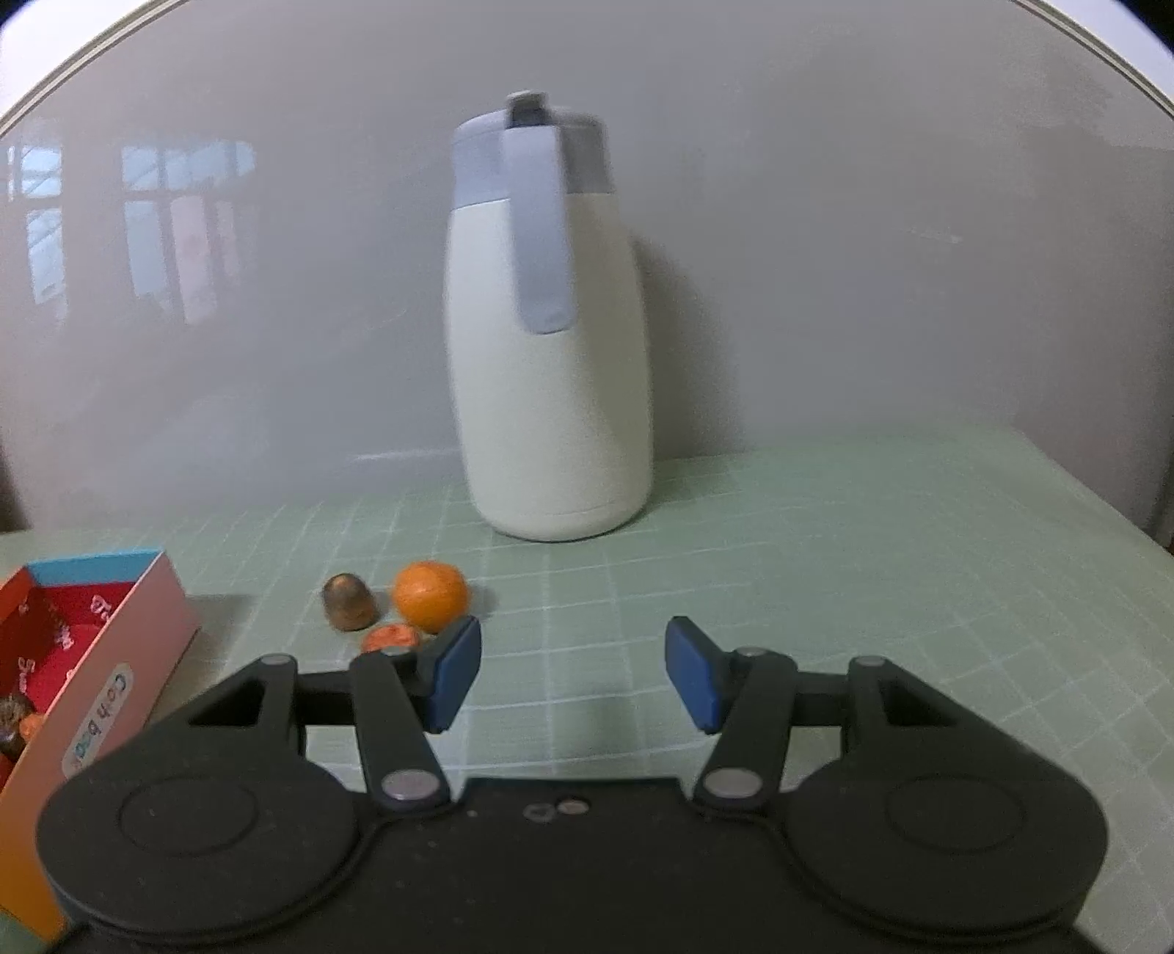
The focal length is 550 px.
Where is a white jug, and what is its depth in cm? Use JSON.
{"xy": [544, 312], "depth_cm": 24.1}
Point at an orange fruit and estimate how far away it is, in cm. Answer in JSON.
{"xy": [430, 594], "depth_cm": 26.6}
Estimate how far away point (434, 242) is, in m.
0.39
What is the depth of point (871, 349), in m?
0.43
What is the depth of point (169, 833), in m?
0.04
